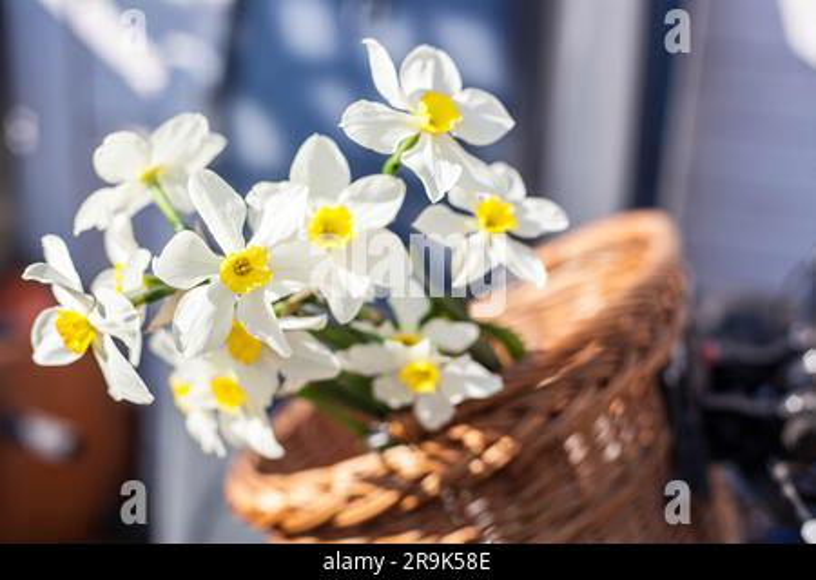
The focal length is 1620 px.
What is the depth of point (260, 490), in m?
0.625
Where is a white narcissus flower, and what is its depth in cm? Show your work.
Location: (233, 269)
Opposite edges: (213, 348), (242, 198)
Size in the image = √((242 − 213)² + (348 − 198)²) = 153 px
True size ≈ 5.0 cm
Distance from the camera = focal length × true size ÷ size in the image = 1620 × 5.0 ÷ 153 = 52.9 cm
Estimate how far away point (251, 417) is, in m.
0.601
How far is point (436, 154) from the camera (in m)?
0.551
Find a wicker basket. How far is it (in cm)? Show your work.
Location: (521, 434)
Opposite edges: (274, 539), (680, 328)
Size in the image = √((680 − 274)² + (539 − 328)²) = 458 px
True size ≈ 17.2 cm
Distance from the camera = focal length × true size ÷ size in the image = 1620 × 17.2 ÷ 458 = 60.8 cm
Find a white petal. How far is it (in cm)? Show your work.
Location: (218, 209)
Opposite edges: (200, 171), (240, 249)
Size in the image = √((240 − 200)² + (249 − 171)²) = 88 px
True size ≈ 2.9 cm
Distance from the camera = focal length × true size ÷ size in the image = 1620 × 2.9 ÷ 88 = 53.4 cm
